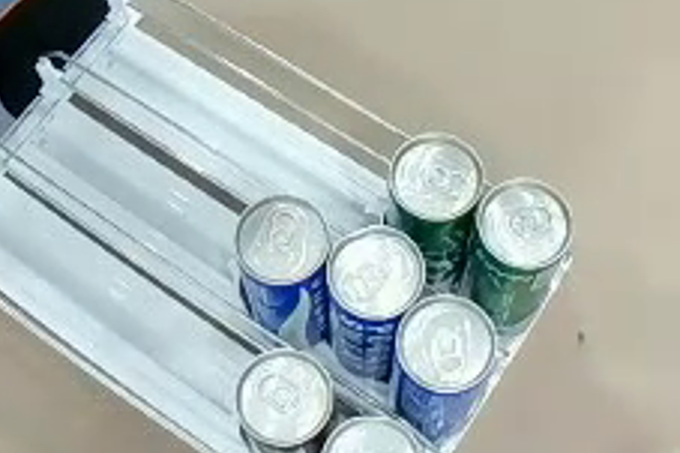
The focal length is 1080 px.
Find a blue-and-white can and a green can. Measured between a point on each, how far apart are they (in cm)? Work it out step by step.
Blue-and-white can: at (441, 358), depth ≈ 53.8 cm
Green can: at (522, 223), depth ≈ 57.0 cm
Offset across the image ≈ 8.0 cm
Depth offset = 57.0 - 53.8 = 3.2 cm
Total distance = √(offset across the image² + depth offset²) = √(8.0² + 3.2²) = 8.6 cm
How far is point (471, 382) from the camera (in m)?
0.534
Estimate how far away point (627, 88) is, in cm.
76.9
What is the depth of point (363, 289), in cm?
55.3
